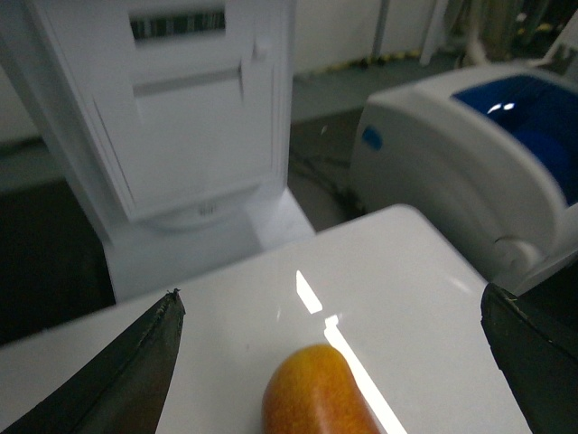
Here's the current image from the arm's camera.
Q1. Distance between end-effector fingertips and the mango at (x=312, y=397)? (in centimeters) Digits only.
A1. 11.6

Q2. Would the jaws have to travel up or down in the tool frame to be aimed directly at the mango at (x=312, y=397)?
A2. down

